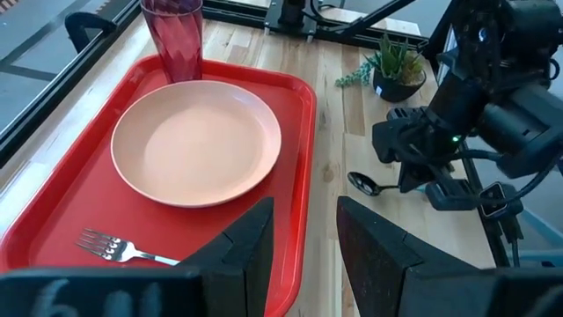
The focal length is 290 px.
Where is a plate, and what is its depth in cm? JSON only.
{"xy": [196, 136], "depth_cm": 47.1}
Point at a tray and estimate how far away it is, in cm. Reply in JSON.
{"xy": [84, 198], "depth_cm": 38.9}
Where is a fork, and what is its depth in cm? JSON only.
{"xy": [114, 249], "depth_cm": 35.2}
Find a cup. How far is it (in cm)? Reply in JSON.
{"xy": [172, 16], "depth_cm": 40.9}
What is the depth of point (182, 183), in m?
0.417
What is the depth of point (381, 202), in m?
0.449
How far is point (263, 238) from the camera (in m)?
0.075
